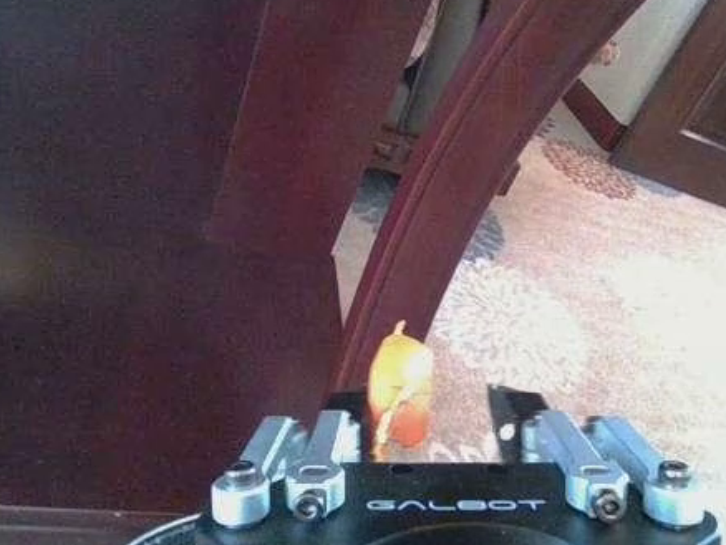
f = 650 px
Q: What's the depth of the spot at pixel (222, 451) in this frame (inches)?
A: The spot at pixel (222, 451) appears at a camera distance of 27.3 inches.
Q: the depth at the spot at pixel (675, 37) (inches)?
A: The camera is separated from the spot at pixel (675, 37) by 69.8 inches.
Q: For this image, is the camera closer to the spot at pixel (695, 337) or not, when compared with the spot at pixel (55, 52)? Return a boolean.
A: false
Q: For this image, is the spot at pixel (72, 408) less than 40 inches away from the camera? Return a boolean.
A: true
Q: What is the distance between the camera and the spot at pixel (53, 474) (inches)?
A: The estimated depth of the spot at pixel (53, 474) from the camera is 24.5 inches.
